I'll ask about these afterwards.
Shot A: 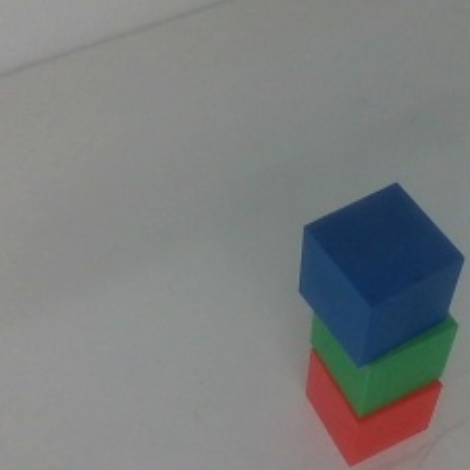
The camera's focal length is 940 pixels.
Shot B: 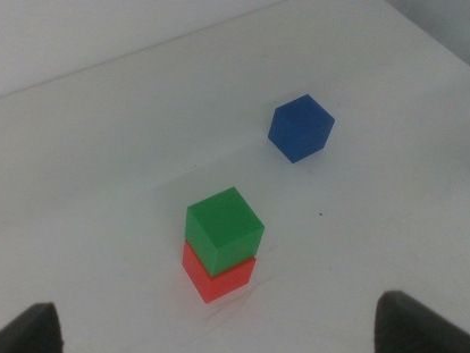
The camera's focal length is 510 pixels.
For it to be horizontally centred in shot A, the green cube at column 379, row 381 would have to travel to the left.
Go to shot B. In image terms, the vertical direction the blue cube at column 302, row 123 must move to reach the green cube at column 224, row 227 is down.
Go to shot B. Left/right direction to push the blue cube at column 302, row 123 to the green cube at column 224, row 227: left.
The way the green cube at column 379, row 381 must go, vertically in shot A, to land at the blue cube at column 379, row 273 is up.
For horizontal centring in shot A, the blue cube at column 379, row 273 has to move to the left.
